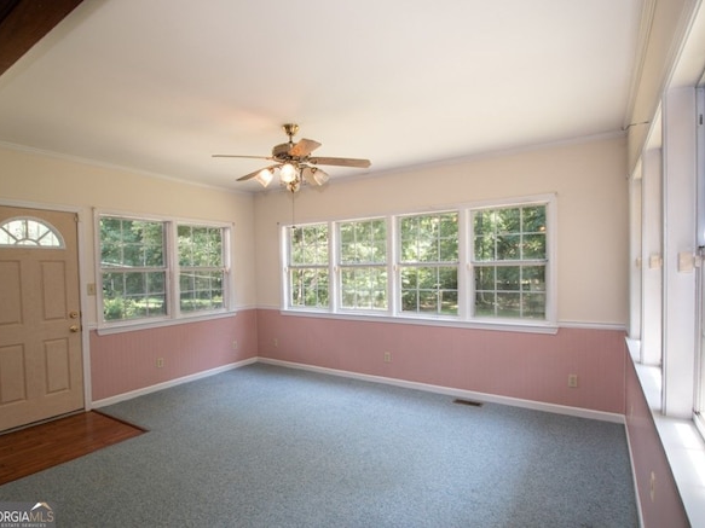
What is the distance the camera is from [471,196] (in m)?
4.01

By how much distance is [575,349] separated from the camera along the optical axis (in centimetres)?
349

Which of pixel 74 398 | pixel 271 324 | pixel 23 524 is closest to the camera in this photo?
pixel 23 524

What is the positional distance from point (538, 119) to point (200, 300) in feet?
14.7

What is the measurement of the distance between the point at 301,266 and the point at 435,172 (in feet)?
7.65

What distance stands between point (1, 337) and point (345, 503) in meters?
3.37

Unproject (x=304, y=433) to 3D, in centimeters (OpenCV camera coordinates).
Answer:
(-42, 147, 331)

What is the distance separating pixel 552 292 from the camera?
3598mm

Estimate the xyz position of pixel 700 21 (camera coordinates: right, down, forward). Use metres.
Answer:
(1.02, -0.71, 1.08)

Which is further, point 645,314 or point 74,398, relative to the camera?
point 74,398

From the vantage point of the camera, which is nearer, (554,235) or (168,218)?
(554,235)

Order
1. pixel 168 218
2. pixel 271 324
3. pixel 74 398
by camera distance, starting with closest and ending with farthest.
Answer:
pixel 74 398, pixel 168 218, pixel 271 324

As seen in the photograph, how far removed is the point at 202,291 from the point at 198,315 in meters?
0.34

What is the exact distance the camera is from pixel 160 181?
4.65 meters

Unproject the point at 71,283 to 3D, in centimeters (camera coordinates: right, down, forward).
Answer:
(-282, 19, 391)

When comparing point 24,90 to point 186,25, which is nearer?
point 186,25

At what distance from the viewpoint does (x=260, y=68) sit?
2.23m

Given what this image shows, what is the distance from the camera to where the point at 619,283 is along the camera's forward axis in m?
3.32

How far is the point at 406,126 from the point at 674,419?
2561 mm

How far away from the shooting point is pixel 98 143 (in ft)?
11.6

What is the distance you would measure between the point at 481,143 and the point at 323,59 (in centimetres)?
199

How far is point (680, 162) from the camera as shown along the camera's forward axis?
141 centimetres

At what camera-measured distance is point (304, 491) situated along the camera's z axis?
2.47 meters
